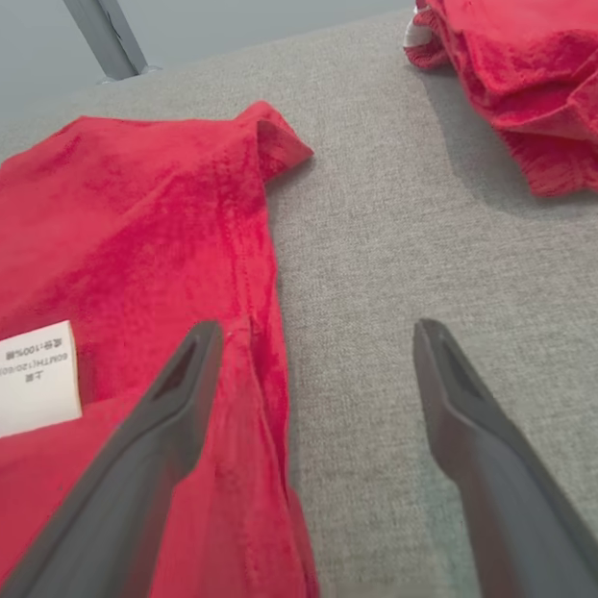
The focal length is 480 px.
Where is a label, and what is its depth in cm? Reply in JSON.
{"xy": [37, 402], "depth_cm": 13.9}
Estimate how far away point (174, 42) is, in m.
0.633
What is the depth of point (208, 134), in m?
0.195
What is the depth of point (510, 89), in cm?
14.4
